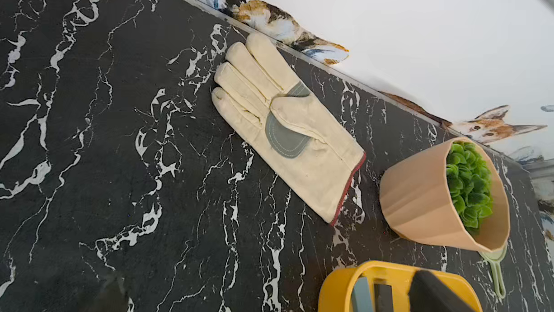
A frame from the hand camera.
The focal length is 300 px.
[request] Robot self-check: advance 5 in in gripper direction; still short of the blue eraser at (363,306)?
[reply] yes
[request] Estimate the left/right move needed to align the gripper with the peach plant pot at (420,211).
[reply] From here, 19.5 cm to the right.
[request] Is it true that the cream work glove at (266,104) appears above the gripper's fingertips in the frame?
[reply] Yes.
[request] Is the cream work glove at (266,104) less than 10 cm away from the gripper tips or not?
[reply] no
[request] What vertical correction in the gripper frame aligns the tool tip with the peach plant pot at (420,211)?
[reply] It's 19.3 cm down.
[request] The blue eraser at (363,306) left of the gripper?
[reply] no
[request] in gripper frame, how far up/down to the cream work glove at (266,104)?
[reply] The gripper should go 8.3 cm down.
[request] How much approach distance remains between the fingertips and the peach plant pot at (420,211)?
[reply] 23.6 cm ahead.
